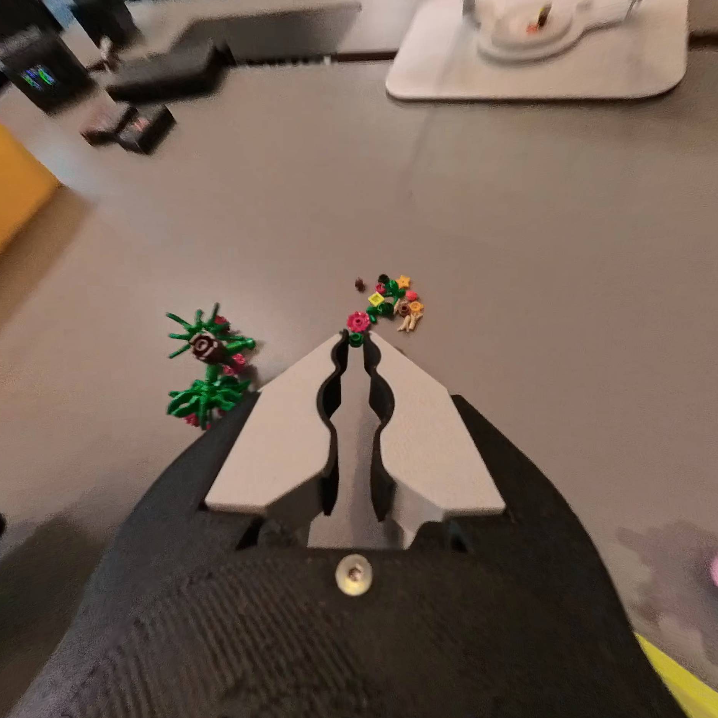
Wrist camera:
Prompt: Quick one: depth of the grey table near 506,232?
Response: I'd say 20.9 cm.

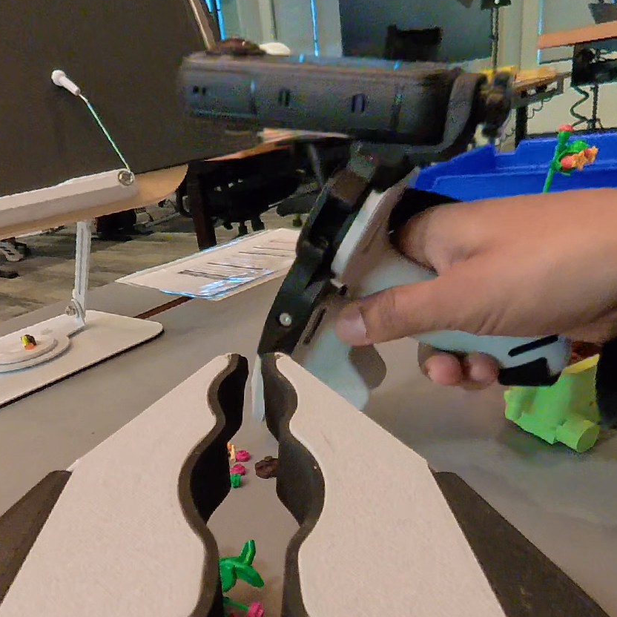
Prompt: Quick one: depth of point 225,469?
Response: I'd say 10.4 cm.

